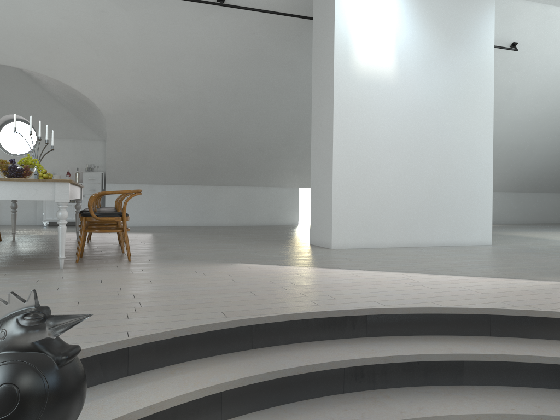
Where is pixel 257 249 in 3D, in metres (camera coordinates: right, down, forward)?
(-0.28, 0.69, 6.21)

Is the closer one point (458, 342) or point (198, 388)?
point (198, 388)

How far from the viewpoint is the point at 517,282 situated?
394 cm

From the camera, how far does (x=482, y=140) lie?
7.18 meters

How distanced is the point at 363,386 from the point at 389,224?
425 centimetres

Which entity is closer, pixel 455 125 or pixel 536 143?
pixel 455 125

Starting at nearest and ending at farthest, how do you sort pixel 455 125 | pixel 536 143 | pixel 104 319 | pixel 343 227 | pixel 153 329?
pixel 153 329
pixel 104 319
pixel 343 227
pixel 455 125
pixel 536 143

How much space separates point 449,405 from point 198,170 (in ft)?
28.2

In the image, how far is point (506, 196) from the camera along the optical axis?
45.6ft

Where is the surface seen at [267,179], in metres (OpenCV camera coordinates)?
(-0.28, -0.36, 11.16)

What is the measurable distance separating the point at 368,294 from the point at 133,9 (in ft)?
19.0

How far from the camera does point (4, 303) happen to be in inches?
54.9

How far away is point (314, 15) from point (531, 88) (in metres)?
5.98

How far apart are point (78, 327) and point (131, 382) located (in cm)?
47

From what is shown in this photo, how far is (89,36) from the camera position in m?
7.34

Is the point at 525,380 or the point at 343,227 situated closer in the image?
the point at 525,380

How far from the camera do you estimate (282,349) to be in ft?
8.78

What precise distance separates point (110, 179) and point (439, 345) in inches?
340

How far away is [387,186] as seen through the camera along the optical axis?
661 centimetres

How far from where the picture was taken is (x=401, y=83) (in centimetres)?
669

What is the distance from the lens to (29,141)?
41.5m

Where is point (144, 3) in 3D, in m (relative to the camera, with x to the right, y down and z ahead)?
(-1.98, -2.80, 7.06)

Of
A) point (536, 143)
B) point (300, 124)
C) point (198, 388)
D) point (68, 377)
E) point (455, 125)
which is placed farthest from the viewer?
point (536, 143)
